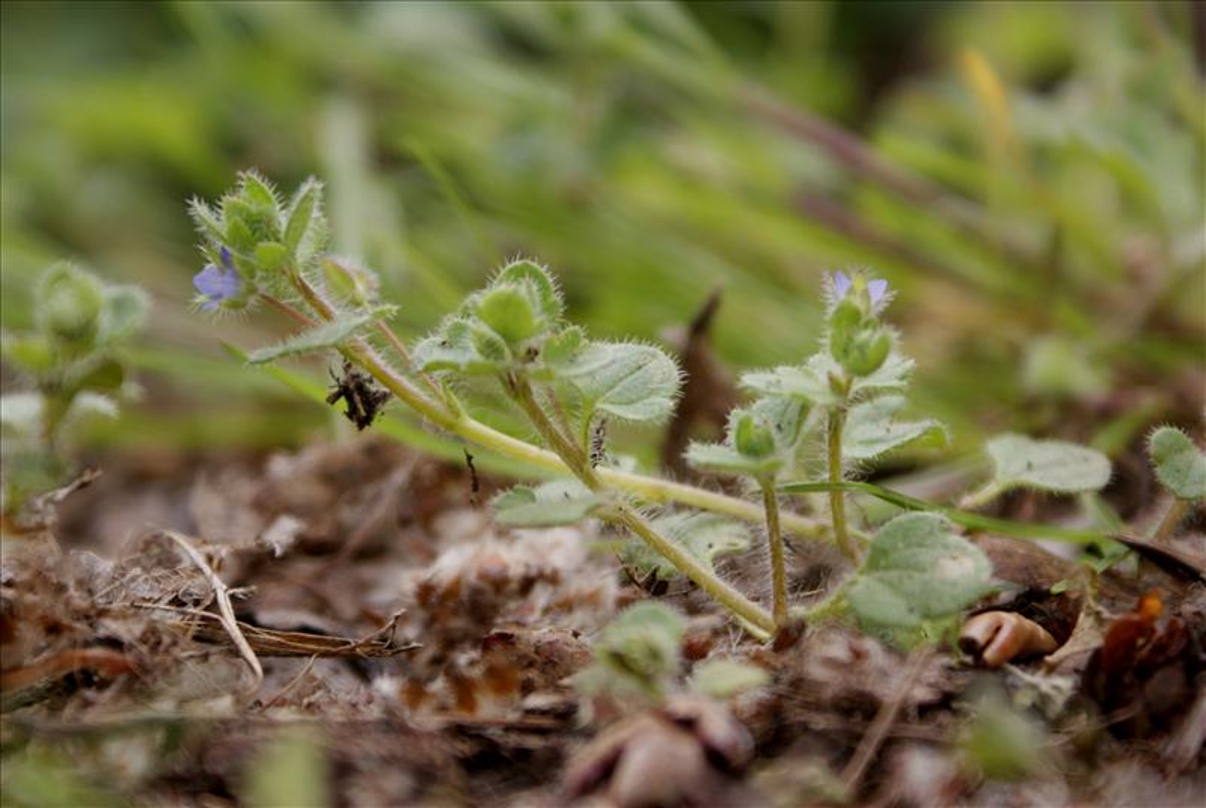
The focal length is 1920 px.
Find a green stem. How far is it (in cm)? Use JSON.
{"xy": [951, 511], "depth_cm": 15.2}
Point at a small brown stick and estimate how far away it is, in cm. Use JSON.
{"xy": [223, 611], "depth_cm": 15.1}
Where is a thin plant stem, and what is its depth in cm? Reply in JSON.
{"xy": [547, 457], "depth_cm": 15.5}
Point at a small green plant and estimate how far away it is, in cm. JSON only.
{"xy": [644, 385], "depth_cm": 15.0}
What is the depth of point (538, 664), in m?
0.152
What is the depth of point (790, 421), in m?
0.147
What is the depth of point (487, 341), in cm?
14.0
